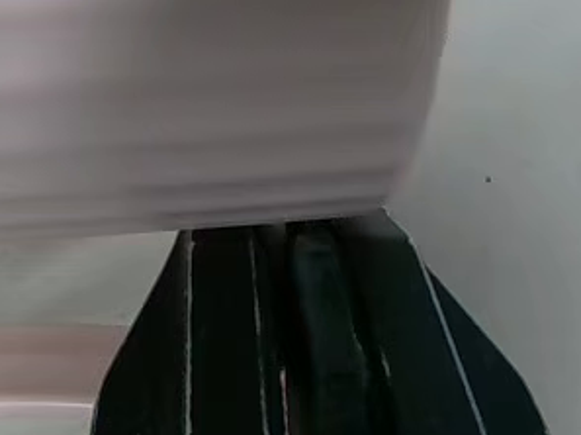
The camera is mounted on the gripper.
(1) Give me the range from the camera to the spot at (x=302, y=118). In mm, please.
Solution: 61 mm
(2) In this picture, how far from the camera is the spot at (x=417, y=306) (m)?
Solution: 0.070 m
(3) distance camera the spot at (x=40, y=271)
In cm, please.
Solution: 15.9 cm
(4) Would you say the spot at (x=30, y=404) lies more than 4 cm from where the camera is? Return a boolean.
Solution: True
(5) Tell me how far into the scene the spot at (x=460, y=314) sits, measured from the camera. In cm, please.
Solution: 7.1 cm
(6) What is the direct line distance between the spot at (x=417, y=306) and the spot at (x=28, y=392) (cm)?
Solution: 5.3 cm
